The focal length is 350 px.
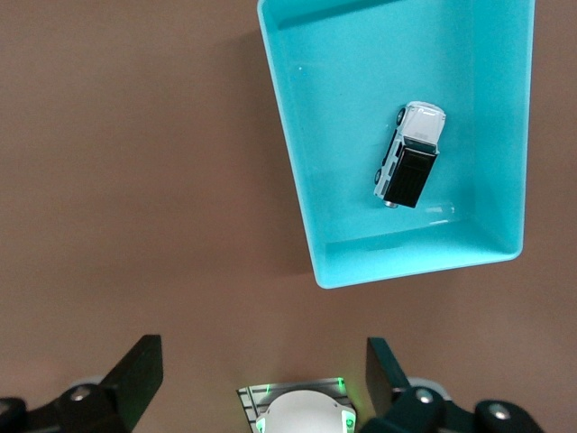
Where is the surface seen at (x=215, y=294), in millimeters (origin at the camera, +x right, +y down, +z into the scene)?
(-119, 122, 556)

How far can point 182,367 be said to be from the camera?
62.0cm

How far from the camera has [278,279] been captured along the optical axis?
21.30 inches

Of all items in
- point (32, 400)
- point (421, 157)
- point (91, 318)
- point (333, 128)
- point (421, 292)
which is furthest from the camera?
point (32, 400)

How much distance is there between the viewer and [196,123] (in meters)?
0.45

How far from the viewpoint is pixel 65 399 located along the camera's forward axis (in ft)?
0.34

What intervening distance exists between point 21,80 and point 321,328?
54.8 centimetres

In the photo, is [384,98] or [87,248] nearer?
[384,98]

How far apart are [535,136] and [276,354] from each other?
0.51 meters

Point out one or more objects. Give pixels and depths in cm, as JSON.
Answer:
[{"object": "jeep", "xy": [410, 155], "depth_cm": 41.1}]

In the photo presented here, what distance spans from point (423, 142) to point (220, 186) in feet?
0.89

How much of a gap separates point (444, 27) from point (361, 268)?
30.2cm

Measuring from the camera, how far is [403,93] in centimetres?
43.3

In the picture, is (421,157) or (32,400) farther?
(32,400)

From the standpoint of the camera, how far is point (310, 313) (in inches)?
22.22

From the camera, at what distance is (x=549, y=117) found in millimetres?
433

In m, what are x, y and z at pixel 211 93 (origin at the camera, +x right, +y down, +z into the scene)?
(-0.100, -0.157, 0.437)

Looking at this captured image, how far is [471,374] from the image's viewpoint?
0.60 metres
